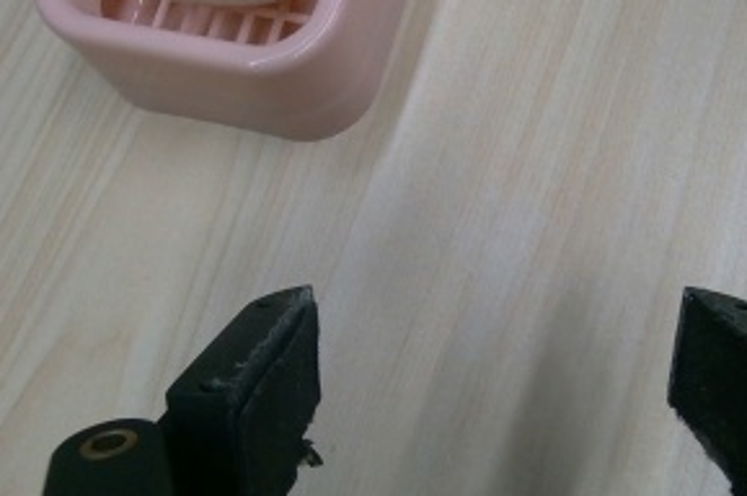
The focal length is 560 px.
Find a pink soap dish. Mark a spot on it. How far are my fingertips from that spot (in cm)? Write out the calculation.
Where the fingertips would meet: pixel (495, 326), depth ≈ 11.4 cm
Pink soap dish: pixel (270, 68), depth ≈ 13.2 cm
Ahead = object depth - fingertip depth = 13.2 - 11.4 = 1.8 cm
Right of the fingertips ≈ -5.1 cm
Down from the fingertips ≈ -6.0 cm
Distance = √(ahead² + right² + down²) = √(1.8² + (-5.1)² + (-6.0)²) = 8.1 cm
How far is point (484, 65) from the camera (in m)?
0.160
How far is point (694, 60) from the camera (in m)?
0.155
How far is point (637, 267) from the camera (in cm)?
14.5
